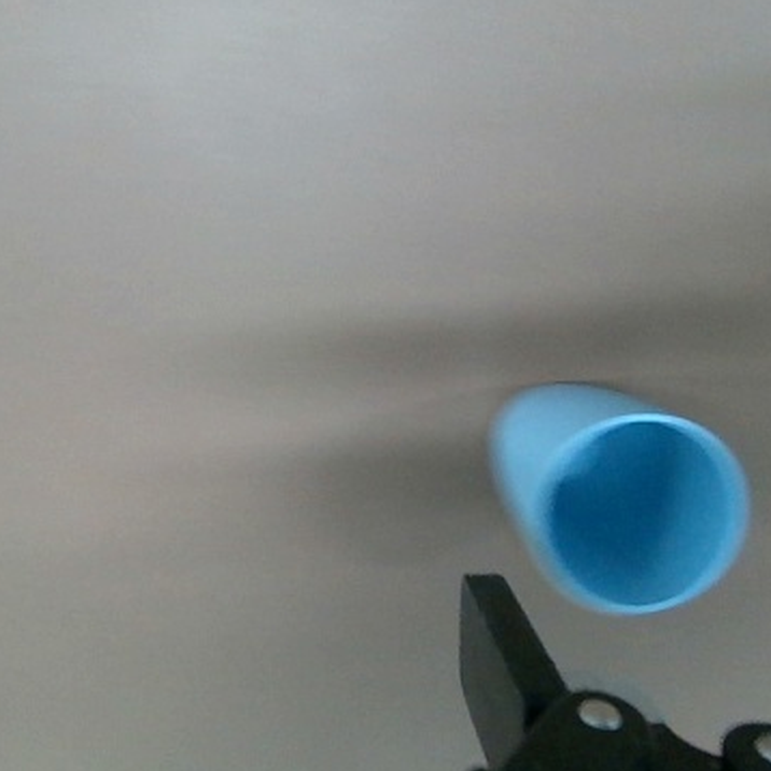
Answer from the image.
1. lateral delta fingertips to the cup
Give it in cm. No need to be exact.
Right by 17 cm.
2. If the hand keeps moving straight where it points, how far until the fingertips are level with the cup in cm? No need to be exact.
19 cm.
